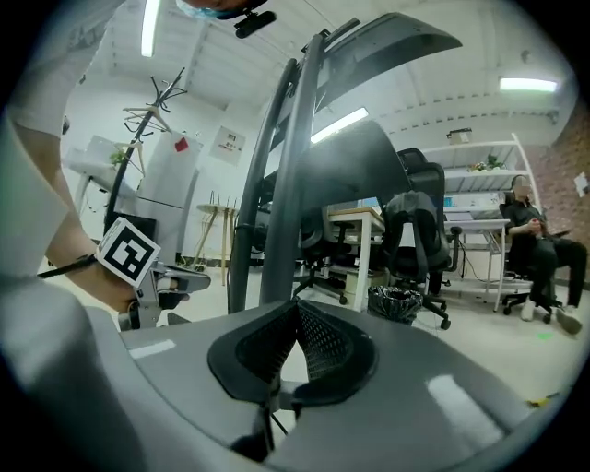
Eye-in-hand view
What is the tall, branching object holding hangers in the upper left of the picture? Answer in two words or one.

Coatrack

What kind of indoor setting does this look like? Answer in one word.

Office

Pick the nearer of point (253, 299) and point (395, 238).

point (395, 238)

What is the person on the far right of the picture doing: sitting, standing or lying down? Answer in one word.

Sitting

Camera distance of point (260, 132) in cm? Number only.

40.6

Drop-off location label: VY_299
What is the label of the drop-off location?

VY_299

